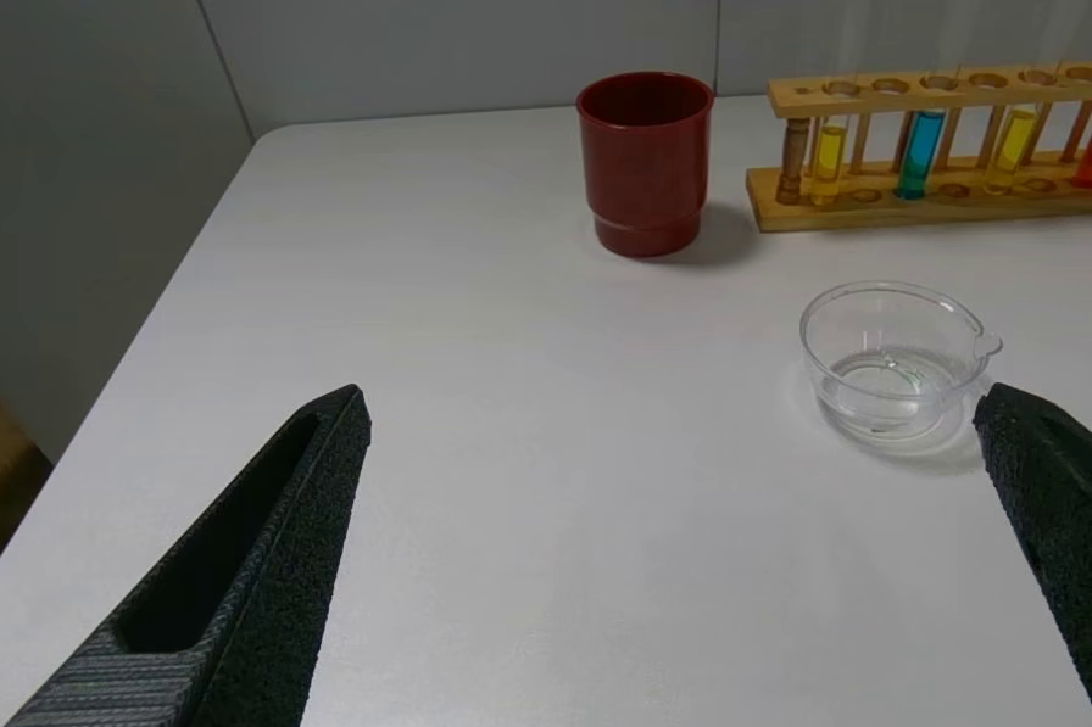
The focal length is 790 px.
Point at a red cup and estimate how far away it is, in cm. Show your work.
Location: (648, 202)
Endpoints: (644, 72), (644, 256)
Size in pixels = 256 - 72 = 184 px
Real size ≈ 11.5 cm
Depth = focal length × real size / size in pixels = 790 × 11.5 / 184 = 49.4 cm
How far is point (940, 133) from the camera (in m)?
0.515
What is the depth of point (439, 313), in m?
0.471
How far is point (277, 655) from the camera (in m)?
0.087
